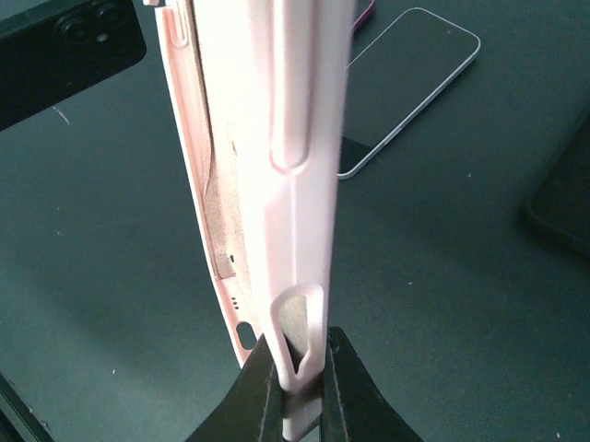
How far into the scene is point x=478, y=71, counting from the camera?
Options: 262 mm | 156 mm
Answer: 262 mm
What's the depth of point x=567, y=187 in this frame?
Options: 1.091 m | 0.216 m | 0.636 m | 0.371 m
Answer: 0.216 m
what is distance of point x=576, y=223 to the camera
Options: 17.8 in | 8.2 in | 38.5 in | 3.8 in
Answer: 8.2 in
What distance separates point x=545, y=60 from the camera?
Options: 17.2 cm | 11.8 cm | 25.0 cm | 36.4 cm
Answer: 25.0 cm
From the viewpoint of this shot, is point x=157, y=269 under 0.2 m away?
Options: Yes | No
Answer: No
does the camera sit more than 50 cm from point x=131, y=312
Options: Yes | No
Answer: No
